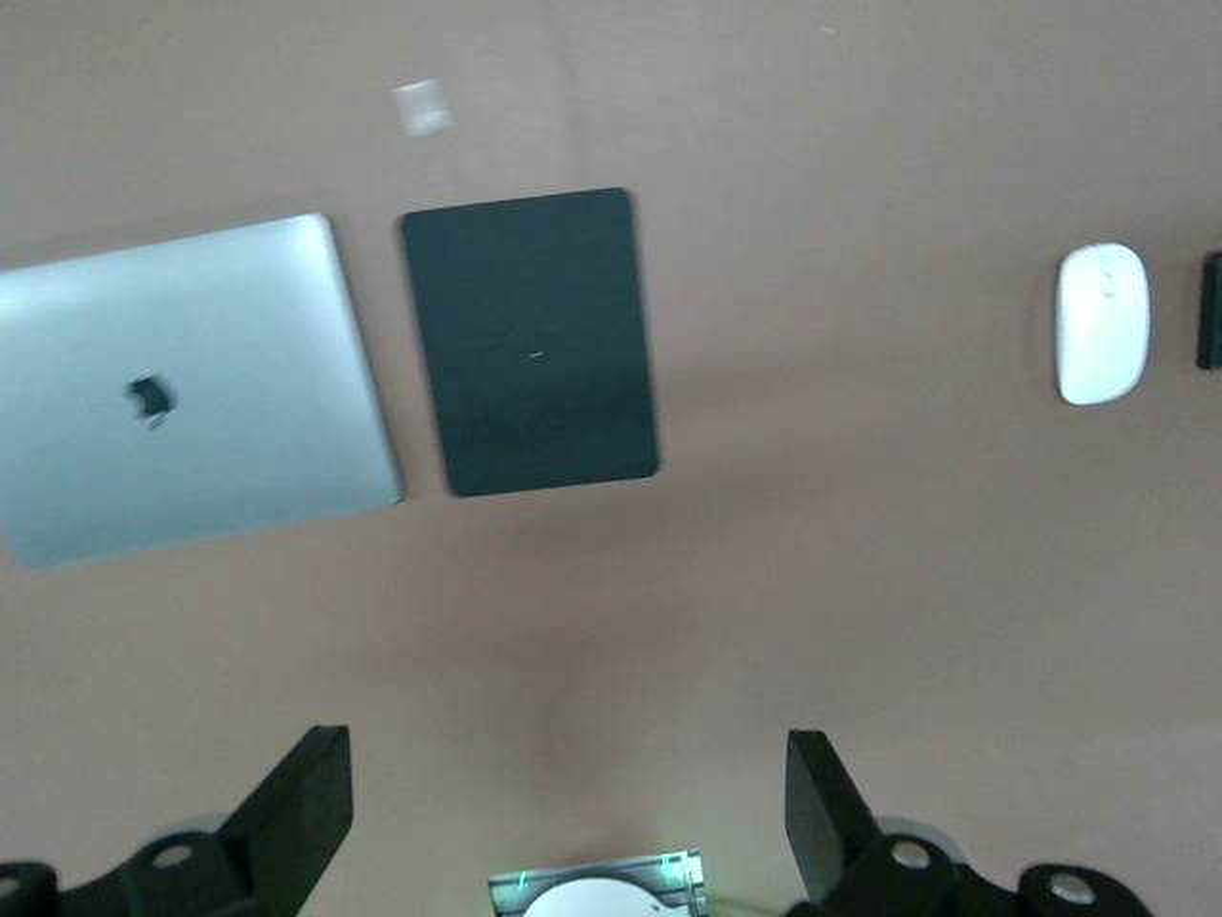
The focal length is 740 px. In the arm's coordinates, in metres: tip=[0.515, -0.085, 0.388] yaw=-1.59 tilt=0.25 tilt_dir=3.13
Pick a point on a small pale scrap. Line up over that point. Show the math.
Small pale scrap: at (426, 115)
Where the gripper would land: (599, 372)
Error right in the image ≈ -0.107 m
Error up in the image ≈ 0.173 m
Image right, in the arm's axes = (cos(yaw), sin(yaw)) = (cos(-1.59), sin(-1.59)) = (-0.019, -1.000)
Image up, in the arm's axes = (-sin(yaw), cos(yaw)) = (1.000, -0.019)
Move = error right × image right + error up × image up = -0.107 × (-0.019, -1.000) + 0.173 × (1.000, -0.019) = (0.175, 0.104) m
Target = tip + move = (0.515, -0.085) + (0.175, 0.104) = (0.690, 0.019) m
Length of the move = √(0.175² + 0.104²) = 0.204 m
Already lined up (within 0.02 m)? 0.204 ≥ 0.02, so no
